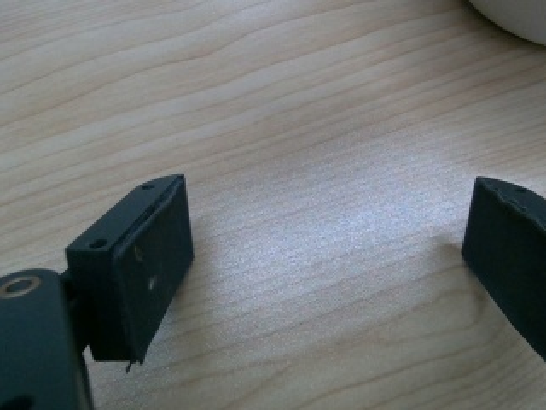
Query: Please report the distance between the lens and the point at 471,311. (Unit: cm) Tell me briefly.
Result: 9.6 cm from the camera.
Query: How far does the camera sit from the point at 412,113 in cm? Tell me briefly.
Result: About 12.4 cm from the camera.
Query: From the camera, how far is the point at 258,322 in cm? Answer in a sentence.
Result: The camera is 9.9 cm from the point at 258,322.
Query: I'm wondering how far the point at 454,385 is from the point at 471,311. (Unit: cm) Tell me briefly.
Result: Straight line: 2.0 cm.
